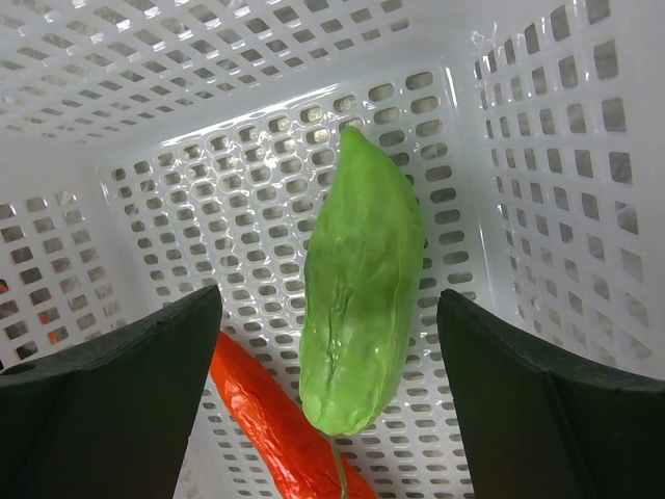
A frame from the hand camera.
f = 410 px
Operator: Estimate, in the real 3D scene, the distance from the spot at pixel column 532, row 62 to the spot at pixel column 606, row 316. In cm, please.
Robot: They're about 6.8 cm apart.
Operator: Which sits further from the lens, the spot at pixel column 606, row 316 or the spot at pixel column 1, row 173?
Robot: The spot at pixel column 1, row 173, it's more distant.
Operator: Check which of the spot at pixel column 532, row 62 and the spot at pixel column 507, row 460 is farther from the camera.
Robot: The spot at pixel column 532, row 62 is further.
Operator: What's the range from the camera to the spot at pixel column 635, row 277? In cm, please.
Robot: About 8.8 cm from the camera.
Operator: Looking at this photo, what's the depth of the spot at pixel column 390, row 289? In cm, please.
Robot: Looks like 14.8 cm.
Operator: How far is the spot at pixel column 209, row 145 located from the spot at pixel column 635, row 277? In cm, please.
Robot: About 17.5 cm.
